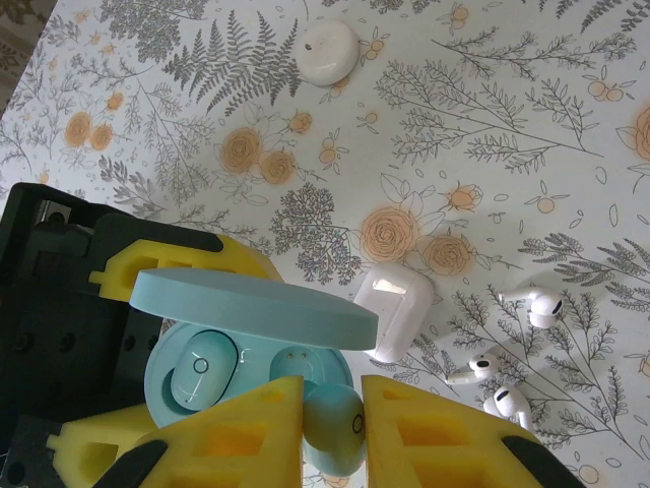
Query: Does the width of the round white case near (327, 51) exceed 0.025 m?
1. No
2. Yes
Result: 2
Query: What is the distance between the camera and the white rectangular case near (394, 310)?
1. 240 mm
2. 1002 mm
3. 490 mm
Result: 1
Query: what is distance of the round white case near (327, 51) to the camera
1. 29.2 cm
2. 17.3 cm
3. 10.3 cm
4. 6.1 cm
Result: 1
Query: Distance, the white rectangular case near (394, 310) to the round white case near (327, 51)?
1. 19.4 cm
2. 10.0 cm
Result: 1
